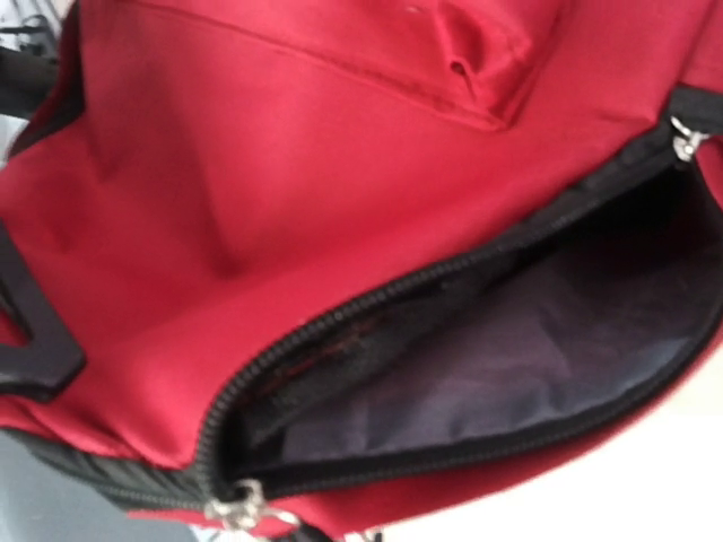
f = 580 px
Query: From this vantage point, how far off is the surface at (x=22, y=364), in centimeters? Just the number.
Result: 12.2
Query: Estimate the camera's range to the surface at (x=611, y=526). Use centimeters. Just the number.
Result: 23.1
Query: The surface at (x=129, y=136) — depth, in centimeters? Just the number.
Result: 20.2
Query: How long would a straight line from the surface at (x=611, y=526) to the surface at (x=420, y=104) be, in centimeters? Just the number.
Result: 19.8
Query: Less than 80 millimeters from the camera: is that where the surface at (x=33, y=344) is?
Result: No
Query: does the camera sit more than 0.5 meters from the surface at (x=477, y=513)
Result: No
